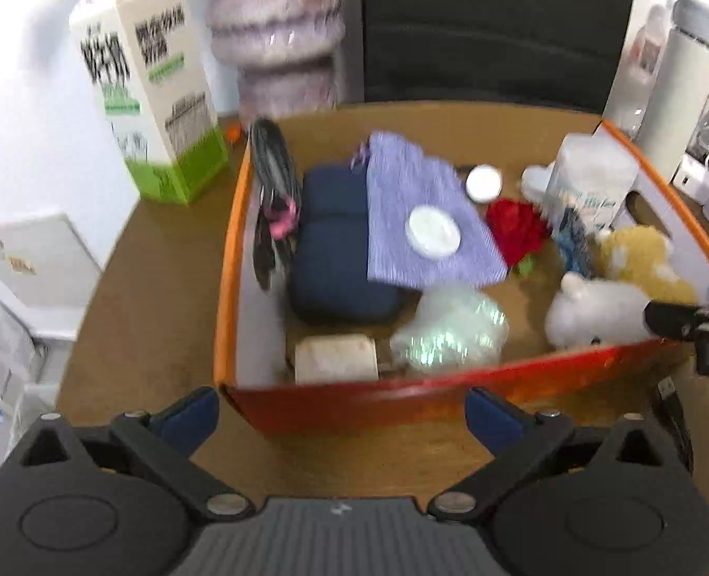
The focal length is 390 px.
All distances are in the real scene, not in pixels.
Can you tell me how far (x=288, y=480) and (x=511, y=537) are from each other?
0.549 feet

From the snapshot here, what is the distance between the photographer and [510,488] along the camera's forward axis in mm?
63

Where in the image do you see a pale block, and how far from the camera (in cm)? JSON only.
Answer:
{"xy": [336, 358], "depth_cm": 19.6}

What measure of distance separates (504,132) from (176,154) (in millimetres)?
285

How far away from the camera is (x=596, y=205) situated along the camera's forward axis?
0.251m

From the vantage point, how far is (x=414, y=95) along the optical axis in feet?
1.096

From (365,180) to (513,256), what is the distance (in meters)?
0.118

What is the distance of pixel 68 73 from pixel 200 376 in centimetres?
49.3

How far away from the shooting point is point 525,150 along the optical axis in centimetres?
32.8

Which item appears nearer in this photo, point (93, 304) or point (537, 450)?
point (537, 450)

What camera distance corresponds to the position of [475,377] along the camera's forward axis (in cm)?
15.6

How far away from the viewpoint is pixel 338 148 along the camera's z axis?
0.311 m

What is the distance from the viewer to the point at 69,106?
0.416 meters

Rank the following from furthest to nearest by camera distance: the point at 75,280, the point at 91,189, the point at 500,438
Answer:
the point at 75,280
the point at 91,189
the point at 500,438

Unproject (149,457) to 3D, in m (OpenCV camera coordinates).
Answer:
(-0.043, 0.036, 0.069)

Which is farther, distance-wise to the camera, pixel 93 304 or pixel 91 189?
pixel 91 189

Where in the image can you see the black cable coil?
[272,190]

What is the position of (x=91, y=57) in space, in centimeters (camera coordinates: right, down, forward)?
(-20.4, -18.3, 21.3)

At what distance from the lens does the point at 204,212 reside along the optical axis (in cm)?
32.0
